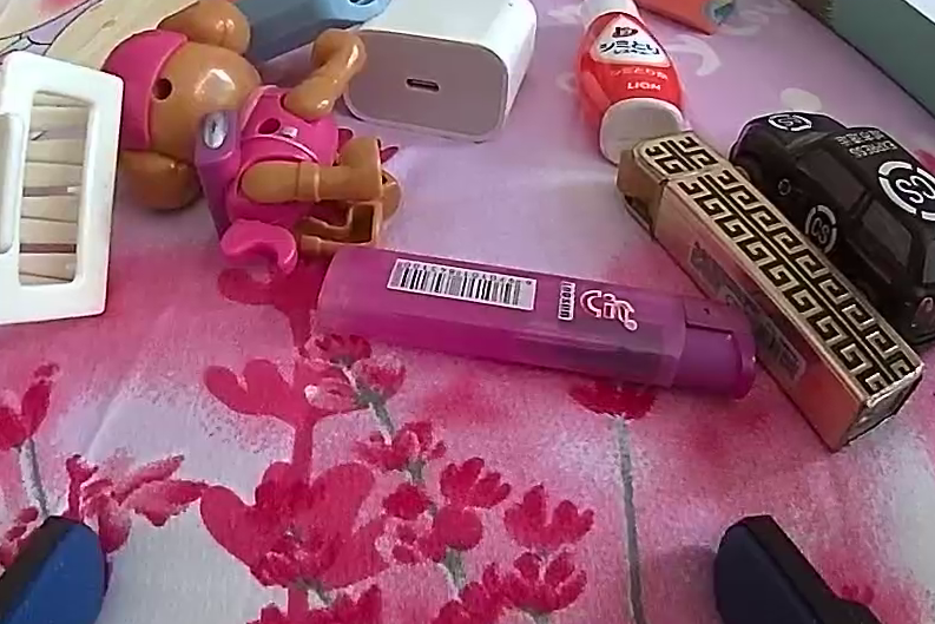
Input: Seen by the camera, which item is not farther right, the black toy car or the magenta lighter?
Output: the magenta lighter
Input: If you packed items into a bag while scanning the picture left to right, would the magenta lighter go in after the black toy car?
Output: no
